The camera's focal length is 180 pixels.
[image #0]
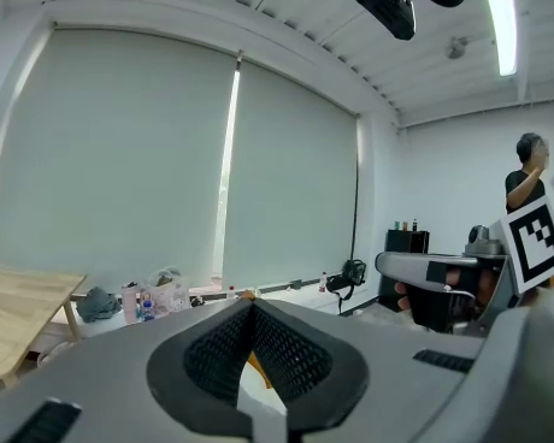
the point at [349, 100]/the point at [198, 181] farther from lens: the point at [349, 100]
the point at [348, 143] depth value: 2.108 m
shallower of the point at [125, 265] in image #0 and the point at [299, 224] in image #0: the point at [125, 265] in image #0
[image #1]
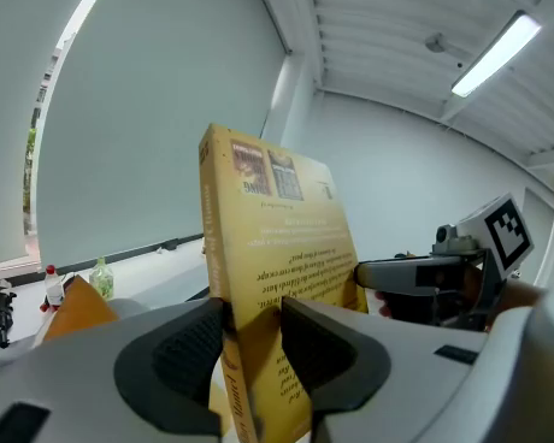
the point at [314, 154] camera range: 2.607 m
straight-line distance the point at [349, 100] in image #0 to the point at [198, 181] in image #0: 2.037 m
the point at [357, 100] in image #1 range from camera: 2.335 m
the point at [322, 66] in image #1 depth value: 2.005 m
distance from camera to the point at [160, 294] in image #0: 0.983 m
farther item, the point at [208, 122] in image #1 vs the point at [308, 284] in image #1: the point at [208, 122] in image #1
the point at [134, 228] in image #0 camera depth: 0.978 m
